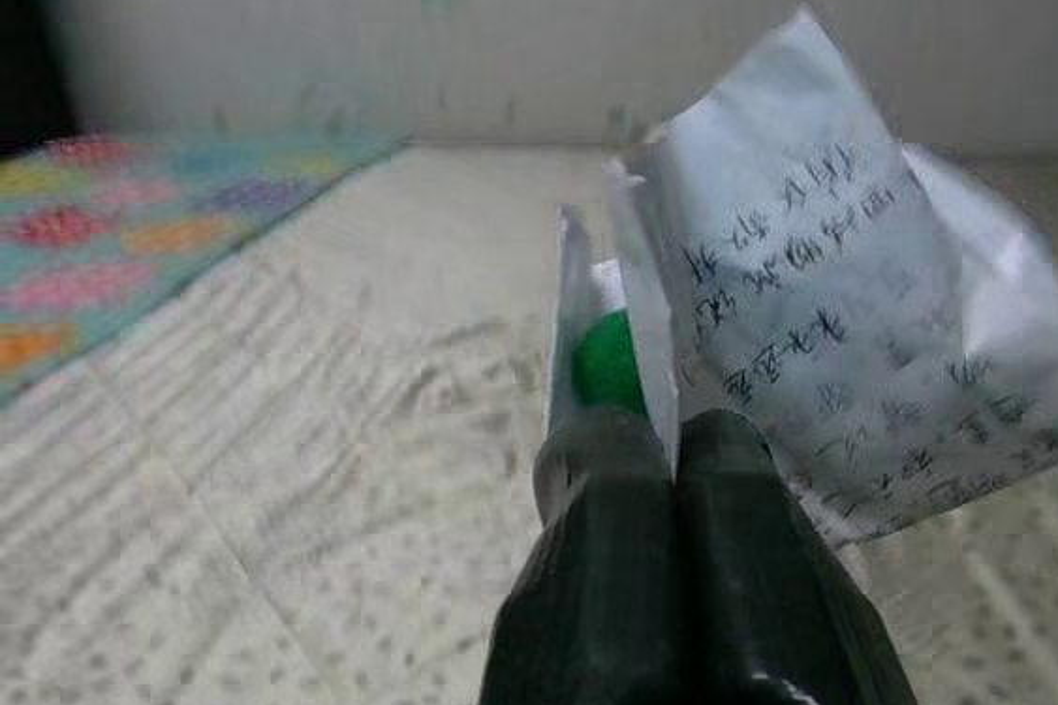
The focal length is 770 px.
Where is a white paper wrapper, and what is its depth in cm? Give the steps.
Position in the image: (829, 286)
Opposite edges: (670, 123), (982, 493)
Apparent size = sqrt((982 - 670)^2 + (493 - 123)^2) = 484 px
Actual size: about 7.3 cm
Depth = focal length * actual size / apparent size = 770 * 7.3 / 484 = 11.6 cm
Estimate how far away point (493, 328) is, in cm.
64.0
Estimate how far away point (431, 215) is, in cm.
93.5
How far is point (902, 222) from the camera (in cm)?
10.5
